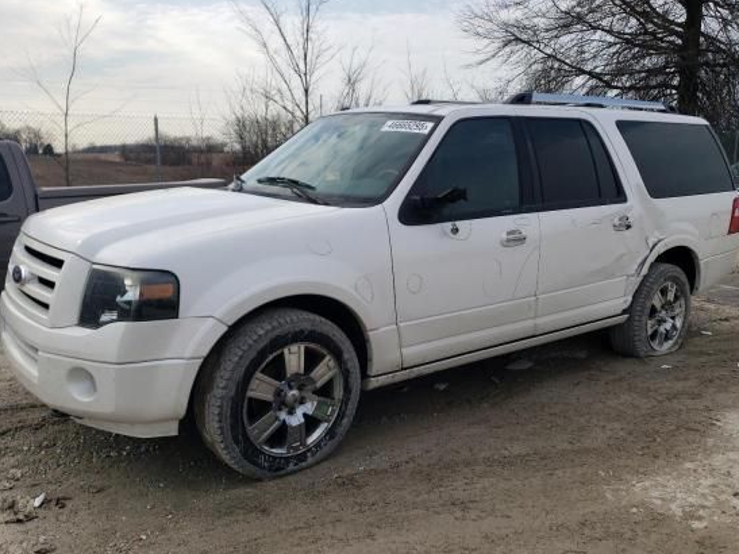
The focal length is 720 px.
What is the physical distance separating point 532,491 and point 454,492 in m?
0.39

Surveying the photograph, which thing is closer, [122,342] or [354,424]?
[122,342]

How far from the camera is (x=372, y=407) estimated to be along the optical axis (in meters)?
4.65

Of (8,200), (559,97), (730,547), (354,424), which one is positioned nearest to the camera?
(730,547)

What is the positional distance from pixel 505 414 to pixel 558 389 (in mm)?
665

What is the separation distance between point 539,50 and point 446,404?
1616 centimetres

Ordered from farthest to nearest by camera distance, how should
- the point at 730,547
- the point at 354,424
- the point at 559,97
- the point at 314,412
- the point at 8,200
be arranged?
1. the point at 8,200
2. the point at 559,97
3. the point at 354,424
4. the point at 314,412
5. the point at 730,547

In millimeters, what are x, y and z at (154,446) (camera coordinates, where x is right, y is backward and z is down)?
(-1188, -3985, 939)

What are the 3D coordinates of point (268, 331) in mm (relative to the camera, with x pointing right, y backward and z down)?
(-482, -3428, 261)

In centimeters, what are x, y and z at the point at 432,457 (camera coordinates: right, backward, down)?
(35, -389, 98)

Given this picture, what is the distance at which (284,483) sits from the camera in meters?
3.57

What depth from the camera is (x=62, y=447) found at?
3953mm

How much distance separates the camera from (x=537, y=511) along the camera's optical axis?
3.33 metres

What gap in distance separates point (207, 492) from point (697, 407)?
3186 millimetres

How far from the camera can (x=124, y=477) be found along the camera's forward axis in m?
3.66

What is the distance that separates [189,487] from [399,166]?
2.03 metres

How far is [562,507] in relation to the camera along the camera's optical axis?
337 cm

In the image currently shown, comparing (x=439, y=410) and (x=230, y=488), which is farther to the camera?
(x=439, y=410)

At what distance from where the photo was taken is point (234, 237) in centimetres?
340

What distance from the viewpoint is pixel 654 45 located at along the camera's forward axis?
58.7 ft

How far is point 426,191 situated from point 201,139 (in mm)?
9925

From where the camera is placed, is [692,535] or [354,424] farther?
[354,424]

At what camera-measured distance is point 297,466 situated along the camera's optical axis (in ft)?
12.0
